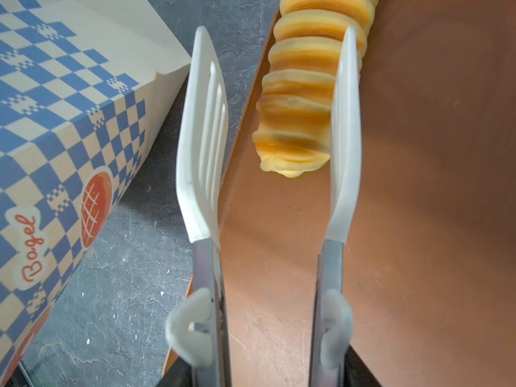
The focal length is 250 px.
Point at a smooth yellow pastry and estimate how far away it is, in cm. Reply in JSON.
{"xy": [311, 22], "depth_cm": 15.6}
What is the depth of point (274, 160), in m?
0.178
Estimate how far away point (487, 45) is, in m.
0.146
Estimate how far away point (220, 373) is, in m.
0.073
